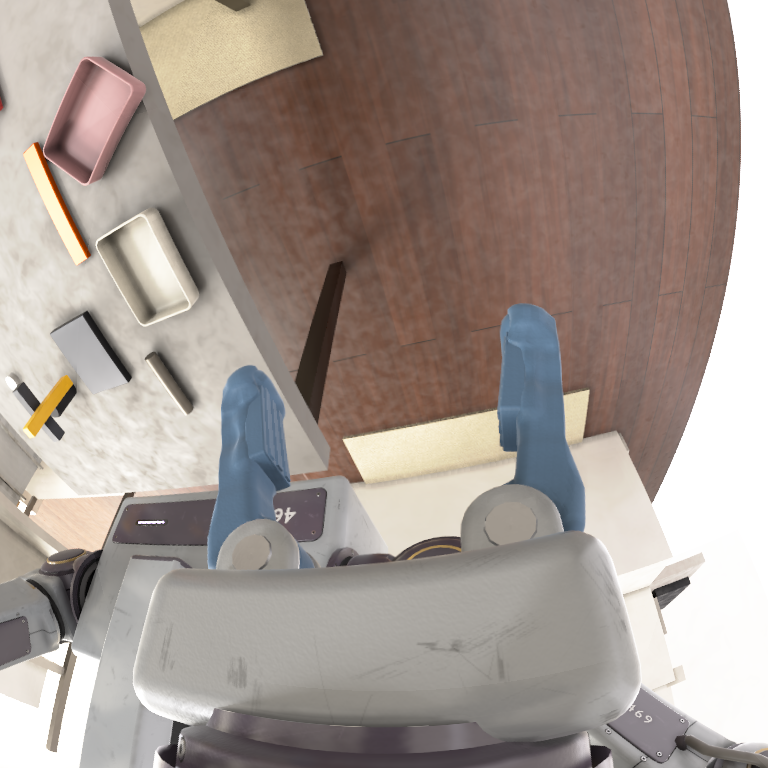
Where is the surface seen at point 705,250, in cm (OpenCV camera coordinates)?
(124.0, -51.5, 108.7)

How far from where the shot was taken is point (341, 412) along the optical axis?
5.322 feet

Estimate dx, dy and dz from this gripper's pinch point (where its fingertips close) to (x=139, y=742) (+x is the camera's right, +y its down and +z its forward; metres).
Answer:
(-0.159, 0.241, 0.018)

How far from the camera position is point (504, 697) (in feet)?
0.101

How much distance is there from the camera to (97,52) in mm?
229

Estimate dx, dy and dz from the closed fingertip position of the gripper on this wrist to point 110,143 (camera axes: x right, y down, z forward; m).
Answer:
(-0.290, -0.248, 0.165)

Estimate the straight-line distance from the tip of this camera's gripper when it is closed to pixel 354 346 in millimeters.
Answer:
1296

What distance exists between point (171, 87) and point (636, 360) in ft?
6.460

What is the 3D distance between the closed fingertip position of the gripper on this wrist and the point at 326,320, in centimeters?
81.0

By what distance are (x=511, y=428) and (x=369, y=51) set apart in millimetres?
1134

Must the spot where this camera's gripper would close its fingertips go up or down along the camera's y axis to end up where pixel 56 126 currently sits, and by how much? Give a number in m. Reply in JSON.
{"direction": "up", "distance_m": 0.282}

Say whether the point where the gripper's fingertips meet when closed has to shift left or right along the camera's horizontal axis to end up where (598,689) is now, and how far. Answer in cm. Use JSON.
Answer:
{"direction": "right", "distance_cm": 2.3}

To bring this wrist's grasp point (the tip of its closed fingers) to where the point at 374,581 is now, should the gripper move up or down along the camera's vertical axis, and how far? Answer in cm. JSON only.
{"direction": "down", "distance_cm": 3.3}

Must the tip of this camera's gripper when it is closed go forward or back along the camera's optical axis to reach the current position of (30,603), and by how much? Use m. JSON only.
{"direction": "forward", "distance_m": 0.111}

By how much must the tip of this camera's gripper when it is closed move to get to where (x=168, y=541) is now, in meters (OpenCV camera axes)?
(-0.212, 0.162, 0.200)

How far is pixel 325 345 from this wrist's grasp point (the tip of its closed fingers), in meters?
0.742

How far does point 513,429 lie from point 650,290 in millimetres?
1546

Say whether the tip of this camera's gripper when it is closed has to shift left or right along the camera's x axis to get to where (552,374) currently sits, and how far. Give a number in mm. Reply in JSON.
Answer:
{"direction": "right", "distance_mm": 41}

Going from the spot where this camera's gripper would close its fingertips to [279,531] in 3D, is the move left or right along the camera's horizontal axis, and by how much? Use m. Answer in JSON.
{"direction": "left", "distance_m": 0.021}

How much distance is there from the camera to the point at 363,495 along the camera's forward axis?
187.0cm
